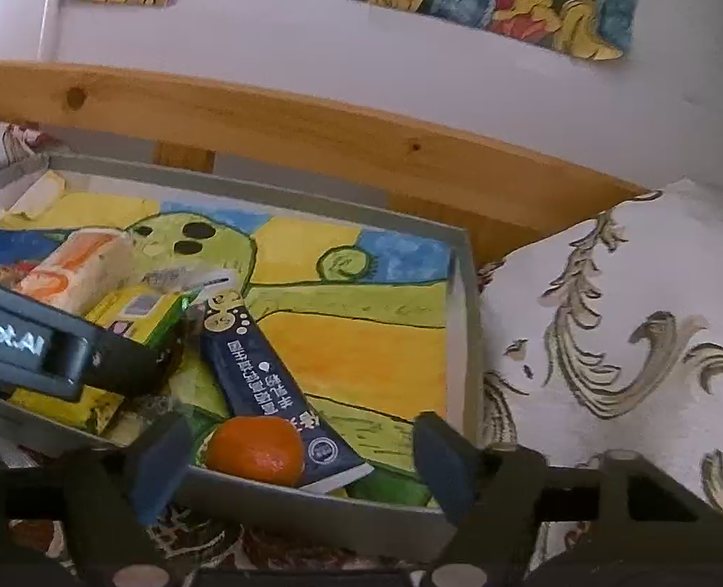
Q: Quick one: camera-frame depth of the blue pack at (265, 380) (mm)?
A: 244 mm
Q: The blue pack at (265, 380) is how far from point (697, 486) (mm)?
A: 188 mm
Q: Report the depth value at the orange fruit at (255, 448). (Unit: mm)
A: 180 mm
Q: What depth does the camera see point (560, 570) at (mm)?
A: 57 mm
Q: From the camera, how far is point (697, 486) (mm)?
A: 152 mm
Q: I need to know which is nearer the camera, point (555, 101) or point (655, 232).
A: point (655, 232)
